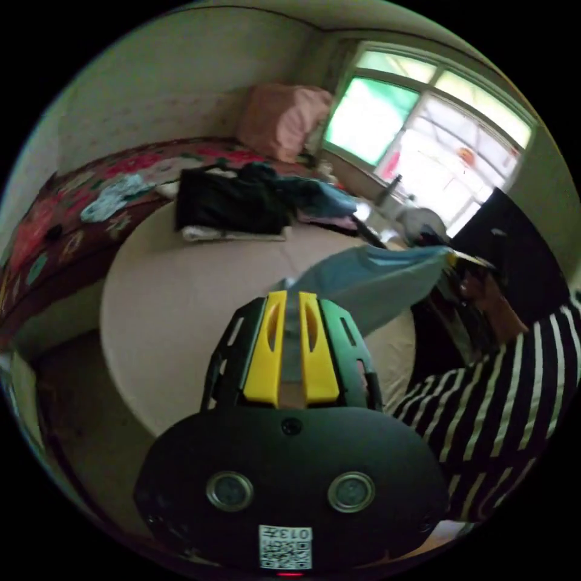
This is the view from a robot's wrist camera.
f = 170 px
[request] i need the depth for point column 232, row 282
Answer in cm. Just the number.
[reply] 38.6
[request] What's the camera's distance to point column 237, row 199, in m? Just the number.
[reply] 0.428
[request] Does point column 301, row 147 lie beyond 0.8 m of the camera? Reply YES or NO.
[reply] YES
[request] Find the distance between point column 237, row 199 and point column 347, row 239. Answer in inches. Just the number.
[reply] 18.4
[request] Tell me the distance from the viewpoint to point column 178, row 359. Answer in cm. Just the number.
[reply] 25.5
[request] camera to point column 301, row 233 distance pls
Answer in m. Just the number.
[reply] 0.591
